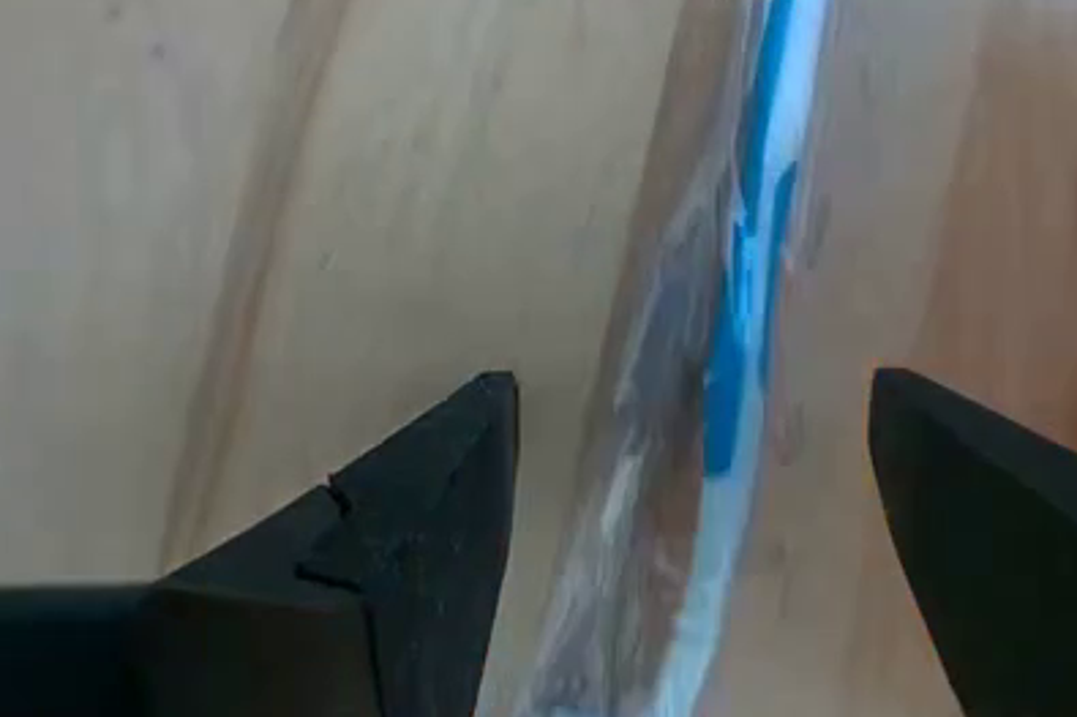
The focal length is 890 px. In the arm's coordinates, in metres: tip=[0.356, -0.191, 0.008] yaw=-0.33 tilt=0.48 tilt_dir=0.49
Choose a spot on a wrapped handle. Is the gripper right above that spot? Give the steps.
Wrapped handle: at (683, 565)
Spot straight below the gripper: (662, 389)
Gap right in the picture ≈ 0.003 m
Gap up in the picture ≈ -0.024 m
Picture right, in the arm's axes = (cos(yaw), sin(yaw)) = (cos(-0.33), sin(-0.33)) = (0.946, -0.324)
Picture up, in the arm's axes = (-sin(yaw), cos(yaw)) = (0.324, 0.946)
Move = gap right × picture right + gap up × picture up = 0.003 × (0.946, -0.324) + (-0.024) × (0.324, 0.946) = (-0.005, -0.024) m
Target = tip + move = (0.356, -0.191) + (-0.005, -0.024) = (0.351, -0.215) m
Distance to move = √((-0.005)² + (-0.024)²) = 0.025 m
Lined up (within 0.02 m)? 0.025 ≥ 0.02, so no
